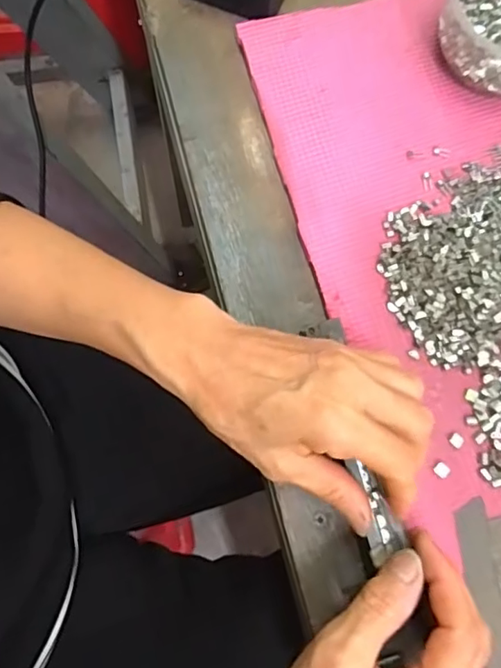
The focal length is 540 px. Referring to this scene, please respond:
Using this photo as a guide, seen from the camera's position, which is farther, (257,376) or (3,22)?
(3,22)

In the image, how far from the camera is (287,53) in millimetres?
357

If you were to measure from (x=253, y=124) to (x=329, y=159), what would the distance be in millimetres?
59

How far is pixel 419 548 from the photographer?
0.287 metres

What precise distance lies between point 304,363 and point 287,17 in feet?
0.840

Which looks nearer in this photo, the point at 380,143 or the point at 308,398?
the point at 308,398

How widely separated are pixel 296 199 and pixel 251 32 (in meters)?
0.127

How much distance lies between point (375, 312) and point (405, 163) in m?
0.104

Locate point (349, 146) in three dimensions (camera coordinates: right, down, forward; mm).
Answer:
(67, -127, 354)

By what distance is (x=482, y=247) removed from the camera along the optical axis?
33.6cm

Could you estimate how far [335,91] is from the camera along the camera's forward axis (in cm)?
36.0

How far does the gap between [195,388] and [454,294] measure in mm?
167

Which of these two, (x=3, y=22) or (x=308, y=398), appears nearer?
(x=308, y=398)

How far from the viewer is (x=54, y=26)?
0.798 metres

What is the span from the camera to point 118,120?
905 millimetres

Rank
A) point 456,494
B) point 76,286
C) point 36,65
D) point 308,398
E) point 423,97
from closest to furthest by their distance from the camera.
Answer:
point 308,398 → point 76,286 → point 456,494 → point 423,97 → point 36,65

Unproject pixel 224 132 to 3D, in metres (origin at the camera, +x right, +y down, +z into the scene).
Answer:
(-0.018, -0.139, 0.358)

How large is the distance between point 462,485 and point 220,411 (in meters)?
0.155

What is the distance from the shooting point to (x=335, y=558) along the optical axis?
0.329 metres

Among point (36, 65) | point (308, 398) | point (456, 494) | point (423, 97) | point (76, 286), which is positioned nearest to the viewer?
point (308, 398)

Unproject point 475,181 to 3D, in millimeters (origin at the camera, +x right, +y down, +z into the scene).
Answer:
(148, -101, 351)

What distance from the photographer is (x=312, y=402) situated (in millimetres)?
253

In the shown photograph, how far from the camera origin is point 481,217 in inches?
13.56
